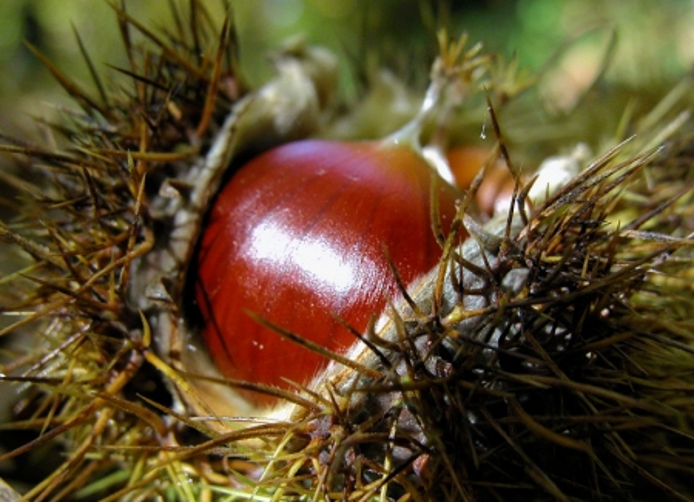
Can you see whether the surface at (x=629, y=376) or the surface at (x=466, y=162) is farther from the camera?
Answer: The surface at (x=466, y=162).
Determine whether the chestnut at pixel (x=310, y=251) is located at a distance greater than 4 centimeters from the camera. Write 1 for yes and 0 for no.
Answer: 1
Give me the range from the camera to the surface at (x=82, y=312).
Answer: 8.5 centimeters.
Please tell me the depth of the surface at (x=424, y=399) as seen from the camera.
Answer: 7.4 centimeters.
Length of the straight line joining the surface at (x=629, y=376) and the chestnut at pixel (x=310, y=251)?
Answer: 2.9 centimeters.
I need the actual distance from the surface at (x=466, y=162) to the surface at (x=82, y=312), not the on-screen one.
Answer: 5.0 centimeters.
